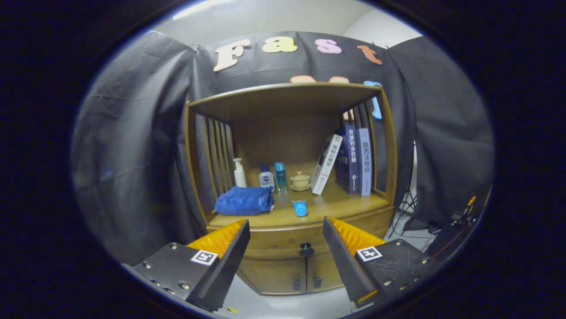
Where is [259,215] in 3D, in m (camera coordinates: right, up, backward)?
(-0.077, -0.165, -0.395)

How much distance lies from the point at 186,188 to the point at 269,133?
1.913 feet

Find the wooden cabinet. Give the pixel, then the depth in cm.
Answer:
(389, 145), 32.6 cm

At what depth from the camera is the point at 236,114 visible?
49.8 cm

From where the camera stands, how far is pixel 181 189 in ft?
2.108

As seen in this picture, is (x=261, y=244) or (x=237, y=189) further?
(x=237, y=189)

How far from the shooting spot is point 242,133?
0.654 metres

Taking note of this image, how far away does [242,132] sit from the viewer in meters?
0.653

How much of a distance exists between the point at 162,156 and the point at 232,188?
0.470 meters

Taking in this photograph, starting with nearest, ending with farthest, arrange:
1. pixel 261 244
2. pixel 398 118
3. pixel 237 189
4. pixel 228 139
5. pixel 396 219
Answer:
pixel 261 244 < pixel 237 189 < pixel 228 139 < pixel 398 118 < pixel 396 219

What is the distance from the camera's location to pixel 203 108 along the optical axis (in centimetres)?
35.2

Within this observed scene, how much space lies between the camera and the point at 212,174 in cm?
42.2

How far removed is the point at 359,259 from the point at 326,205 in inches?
14.90

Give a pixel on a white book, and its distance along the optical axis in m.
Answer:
(326, 163), 0.499 m

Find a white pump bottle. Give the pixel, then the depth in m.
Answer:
(239, 173), 0.566 m

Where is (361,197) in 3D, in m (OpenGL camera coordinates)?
(0.253, -0.122, -0.428)

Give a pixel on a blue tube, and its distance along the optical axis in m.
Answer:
(300,208), 0.377 m

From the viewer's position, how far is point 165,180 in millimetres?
562

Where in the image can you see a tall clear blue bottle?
(280, 176)

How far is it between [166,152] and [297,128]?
70.3 cm

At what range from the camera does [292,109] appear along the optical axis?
51.5 cm

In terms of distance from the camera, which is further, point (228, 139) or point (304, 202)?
point (228, 139)

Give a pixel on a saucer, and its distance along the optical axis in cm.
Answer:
(300, 189), 58.4 cm
